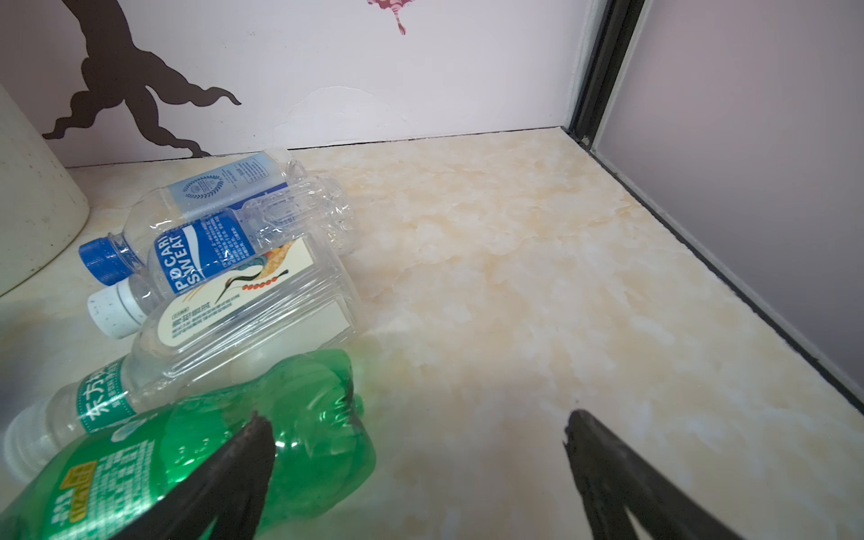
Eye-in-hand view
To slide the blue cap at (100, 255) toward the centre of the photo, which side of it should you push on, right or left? left
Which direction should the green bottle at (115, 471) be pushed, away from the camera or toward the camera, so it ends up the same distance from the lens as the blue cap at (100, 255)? away from the camera
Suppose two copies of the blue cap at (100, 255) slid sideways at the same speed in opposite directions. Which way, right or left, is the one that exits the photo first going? left
